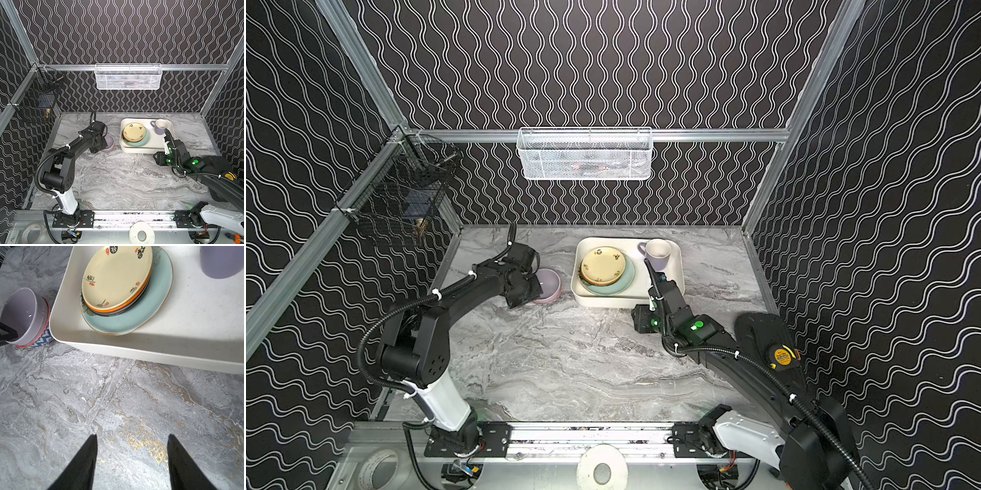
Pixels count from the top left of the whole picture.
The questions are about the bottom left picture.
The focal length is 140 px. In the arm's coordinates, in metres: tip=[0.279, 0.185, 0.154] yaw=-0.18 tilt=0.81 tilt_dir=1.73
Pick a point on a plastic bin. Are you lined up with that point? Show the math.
Plastic bin: at (175, 356)
Going straight down, the gripper lands at: (158, 422)
Error right in the picture ≈ 0.035 m
Error up in the picture ≈ 0.076 m
Picture right, in the arm's axes = (cos(yaw), sin(yaw)) = (cos(-0.18), sin(-0.18)) = (0.984, -0.179)
Picture up, in the arm's axes = (-sin(yaw), cos(yaw)) = (0.179, 0.984)
Move = error right × picture right + error up × picture up = 0.035 × (0.984, -0.179) + 0.076 × (0.179, 0.984) = (0.048, 0.069) m
Goal = tip + move = (0.279, 0.185) + (0.048, 0.069) = (0.327, 0.254) m
Length of the move = √(0.048² + 0.069²) = 0.084 m
Lined up (within 0.02 m)? 0.084 ≥ 0.02, so no
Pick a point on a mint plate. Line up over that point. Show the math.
Mint plate: at (133, 317)
Going straight down, the gripper lands at: (158, 422)
Error right in the picture ≈ -0.033 m
Error up in the picture ≈ 0.174 m
Picture right, in the arm's axes = (cos(yaw), sin(yaw)) = (cos(-0.18), sin(-0.18)) = (0.984, -0.179)
Picture up, in the arm's axes = (-sin(yaw), cos(yaw)) = (0.179, 0.984)
Move = error right × picture right + error up × picture up = -0.033 × (0.984, -0.179) + 0.174 × (0.179, 0.984) = (-0.001, 0.177) m
Goal = tip + move = (0.279, 0.185) + (-0.001, 0.177) = (0.278, 0.362) m
Length of the move = √((-0.001)² + 0.177²) = 0.177 m
Lined up already (within 0.02 m)? 0.177 ≥ 0.02, so no
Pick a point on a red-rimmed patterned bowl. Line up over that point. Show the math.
Red-rimmed patterned bowl: at (42, 339)
Going straight down, the gripper lands at: (158, 422)
Error right in the picture ≈ -0.244 m
Error up in the picture ≈ 0.161 m
Picture right, in the arm's axes = (cos(yaw), sin(yaw)) = (cos(-0.18), sin(-0.18)) = (0.984, -0.179)
Picture up, in the arm's axes = (-sin(yaw), cos(yaw)) = (0.179, 0.984)
Move = error right × picture right + error up × picture up = -0.244 × (0.984, -0.179) + 0.161 × (0.179, 0.984) = (-0.211, 0.202) m
Goal = tip + move = (0.279, 0.185) + (-0.211, 0.202) = (0.068, 0.387) m
Length of the move = √((-0.211)² + 0.202²) = 0.292 m
Lined up already (within 0.02 m)? 0.292 ≥ 0.02, so no
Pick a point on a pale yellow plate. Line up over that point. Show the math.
Pale yellow plate: at (116, 275)
Going straight down, the gripper lands at: (158, 422)
Error right in the picture ≈ -0.062 m
Error up in the picture ≈ 0.259 m
Picture right, in the arm's axes = (cos(yaw), sin(yaw)) = (cos(-0.18), sin(-0.18)) = (0.984, -0.179)
Picture up, in the arm's axes = (-sin(yaw), cos(yaw)) = (0.179, 0.984)
Move = error right × picture right + error up × picture up = -0.062 × (0.984, -0.179) + 0.259 × (0.179, 0.984) = (-0.015, 0.266) m
Goal = tip + move = (0.279, 0.185) + (-0.015, 0.266) = (0.264, 0.451) m
Length of the move = √((-0.015)² + 0.266²) = 0.266 m
Lined up already (within 0.02 m)? 0.266 ≥ 0.02, so no
